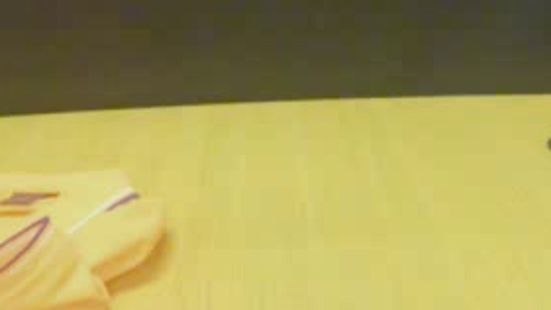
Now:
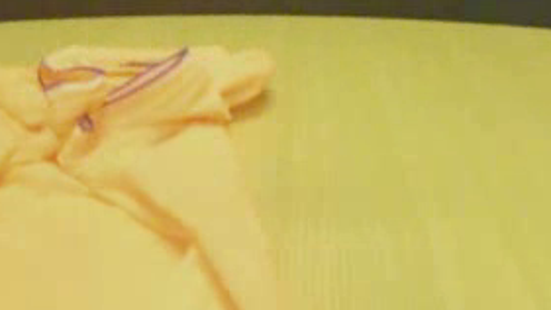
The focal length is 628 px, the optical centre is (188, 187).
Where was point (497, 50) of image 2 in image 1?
[451, 136]
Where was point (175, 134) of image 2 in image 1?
out of view
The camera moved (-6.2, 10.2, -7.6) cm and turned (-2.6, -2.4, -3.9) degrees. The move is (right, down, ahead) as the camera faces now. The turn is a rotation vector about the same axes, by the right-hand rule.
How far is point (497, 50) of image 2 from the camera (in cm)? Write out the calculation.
Match in image 1: (451, 136)
Lens distortion: too large to triangulate
Estimated depth: about 57.2 cm
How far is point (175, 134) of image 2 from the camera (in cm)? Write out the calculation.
Match in image 1: out of view, so can't triangulate
Estimated depth: about 40.8 cm
